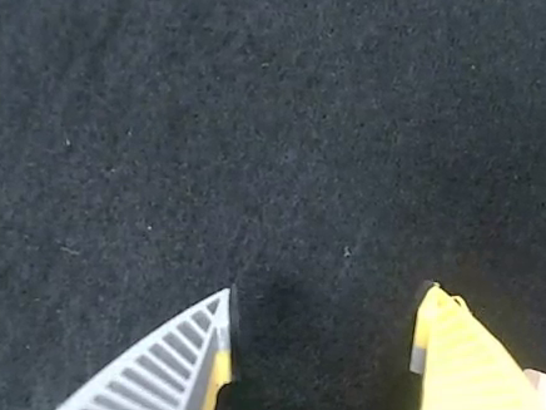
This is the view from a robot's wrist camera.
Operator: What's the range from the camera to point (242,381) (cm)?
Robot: 14.2 cm
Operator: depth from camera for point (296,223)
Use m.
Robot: 0.148 m
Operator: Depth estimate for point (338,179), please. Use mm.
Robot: 152 mm
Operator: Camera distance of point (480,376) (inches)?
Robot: 3.9 in
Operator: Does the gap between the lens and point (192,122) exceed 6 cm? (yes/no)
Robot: Yes
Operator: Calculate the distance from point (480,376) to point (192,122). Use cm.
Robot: 8.9 cm
